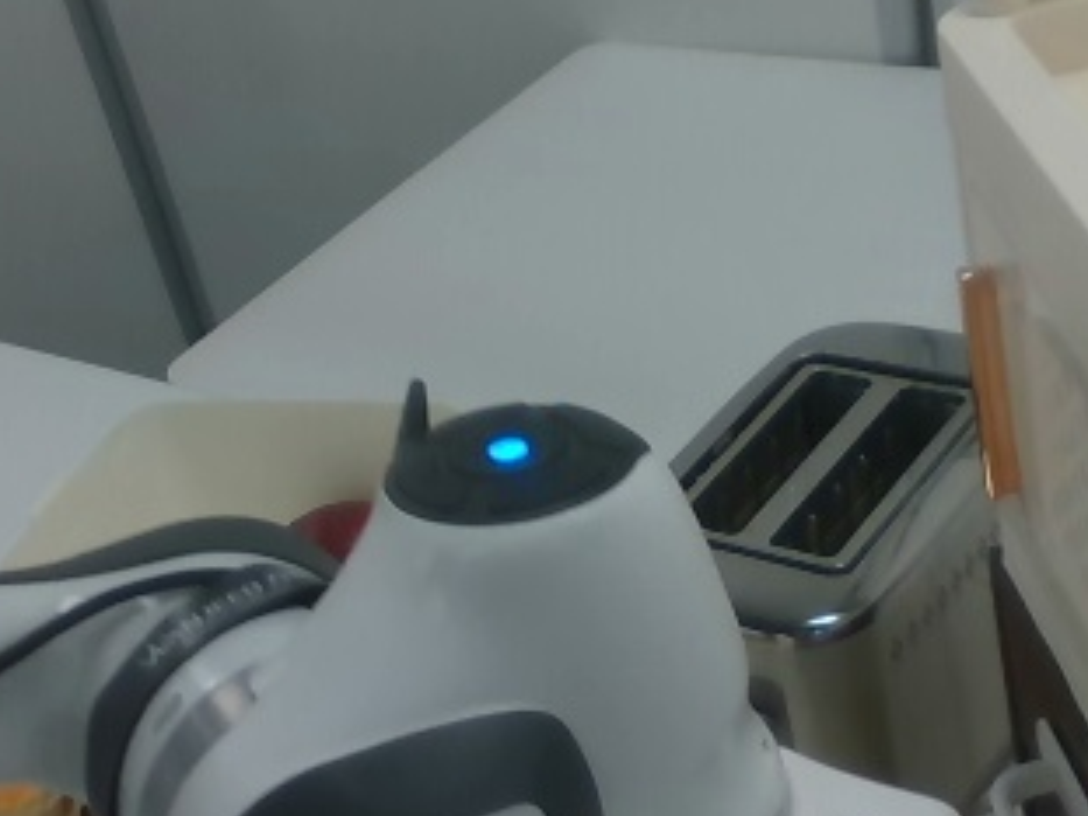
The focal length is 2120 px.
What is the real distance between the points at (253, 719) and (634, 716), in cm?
9.9
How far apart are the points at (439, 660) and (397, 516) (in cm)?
3.9
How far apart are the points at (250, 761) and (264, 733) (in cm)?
0.8
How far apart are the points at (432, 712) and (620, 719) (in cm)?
5.2
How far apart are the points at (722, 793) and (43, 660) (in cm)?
19.6
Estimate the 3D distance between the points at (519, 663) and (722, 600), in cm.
6.6
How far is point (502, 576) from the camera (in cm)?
53.4
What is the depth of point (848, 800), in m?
0.622
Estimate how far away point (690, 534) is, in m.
0.563
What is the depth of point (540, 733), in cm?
54.4
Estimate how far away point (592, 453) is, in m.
0.552
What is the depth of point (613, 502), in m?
0.541
